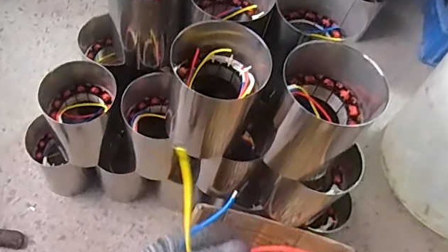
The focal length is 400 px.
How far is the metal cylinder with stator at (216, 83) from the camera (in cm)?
56.6
